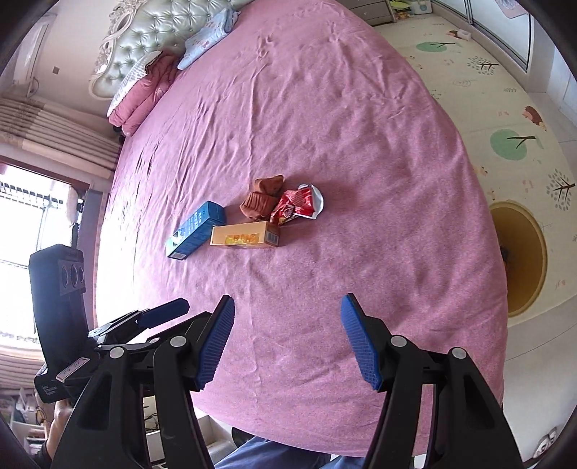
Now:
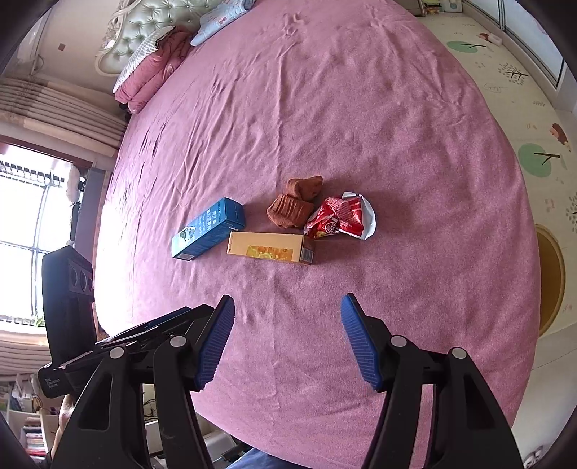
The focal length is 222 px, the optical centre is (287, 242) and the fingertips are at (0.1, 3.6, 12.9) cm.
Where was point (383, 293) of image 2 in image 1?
[336, 263]
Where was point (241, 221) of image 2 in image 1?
[222, 219]
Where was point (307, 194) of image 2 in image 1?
[270, 189]
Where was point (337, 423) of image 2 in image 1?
[311, 391]
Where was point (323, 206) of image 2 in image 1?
[282, 197]
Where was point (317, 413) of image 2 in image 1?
[293, 384]
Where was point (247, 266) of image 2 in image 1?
[228, 256]
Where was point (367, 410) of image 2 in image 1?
[336, 375]
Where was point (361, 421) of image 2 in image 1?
[332, 387]
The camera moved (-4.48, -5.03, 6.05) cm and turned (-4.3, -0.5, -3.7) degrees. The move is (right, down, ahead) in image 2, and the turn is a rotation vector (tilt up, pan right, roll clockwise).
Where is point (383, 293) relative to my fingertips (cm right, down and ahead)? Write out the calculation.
Match in image 1: (336, 263)
Lens distortion: too large to triangulate
Estimated depth ≈ 24.1 cm
Right of the camera ≈ 11.5 cm
Down from the camera ≈ 6.1 cm
From the fingertips = (right, down, depth) − fingertips = (11.5, 6.1, 24.1) − (0.1, 3.6, 12.9) = (11.4, 2.5, 11.2) cm
Would the fingertips close on that exact spot? no
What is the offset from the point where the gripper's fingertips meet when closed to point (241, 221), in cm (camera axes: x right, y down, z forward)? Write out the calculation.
Match in image 1: (222, 219)
Lens distortion: small
Corrected for the turn = (222, 219) rotated by (4.3, 0.5, 3.7) degrees = (226, 198)
Disparity in y = 198 − 221 = -23 px
Pixels from centre = 198 − 242 = -44 px
Depth = (focal length × move down − pixels from centre × move ahead) ÷ disparity = (222 × (-5.03) − (-44) × 6.05) ÷ (-23) = (-1116.66 − (-266.2)) ÷ (-23) = -850.46 ÷ (-23) = 37.0 cm
Right of the camera = (x − centre x) × depth ÷ focal length = (241 − 287) × 37.0 ÷ 222 = -7.7 cm
Down from the camera = (y − centre y) × depth ÷ focal length = (221 − 242) × 37.0 ÷ 222 = -3.5 cm
From the fingertips = (right, down, depth) − fingertips = (-7.7, -3.5, 37.0) − (0.1, 3.6, 12.9) = (-7.8, -7.1, 24.1) cm
Would the fingertips close on that exact spot? no
